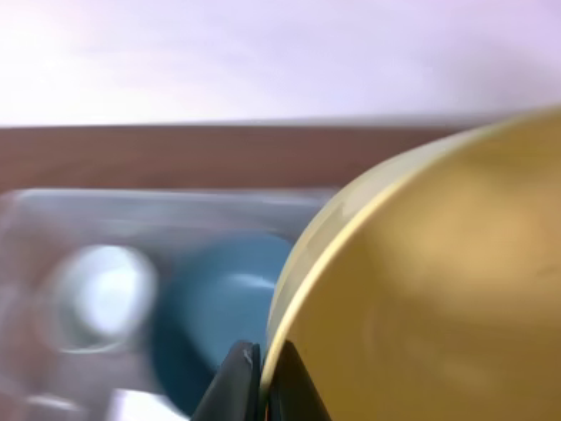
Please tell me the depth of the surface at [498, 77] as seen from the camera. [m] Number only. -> 0.469
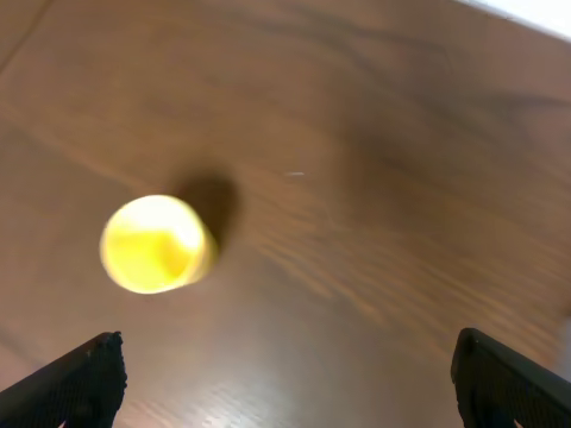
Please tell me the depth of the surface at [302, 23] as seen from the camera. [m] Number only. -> 0.434
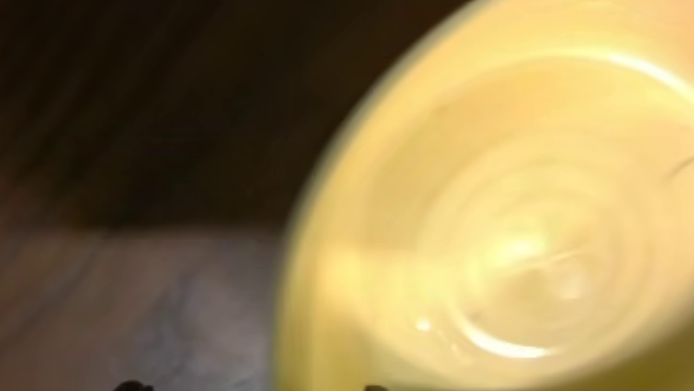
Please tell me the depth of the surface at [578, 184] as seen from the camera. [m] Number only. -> 0.135
